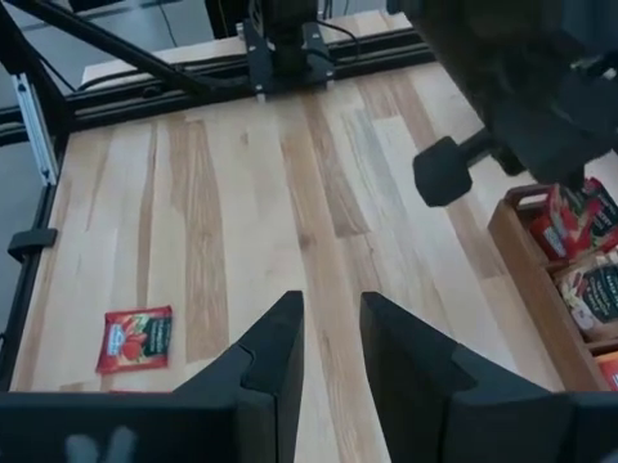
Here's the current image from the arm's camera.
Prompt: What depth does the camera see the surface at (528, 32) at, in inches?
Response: 8.4 in

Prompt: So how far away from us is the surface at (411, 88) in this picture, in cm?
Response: 62.7 cm

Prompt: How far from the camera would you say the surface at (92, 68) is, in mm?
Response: 716 mm

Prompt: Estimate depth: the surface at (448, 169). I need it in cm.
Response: 32.7 cm

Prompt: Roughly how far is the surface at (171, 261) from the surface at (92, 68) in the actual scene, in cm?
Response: 45.5 cm

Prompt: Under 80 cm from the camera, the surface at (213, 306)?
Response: yes

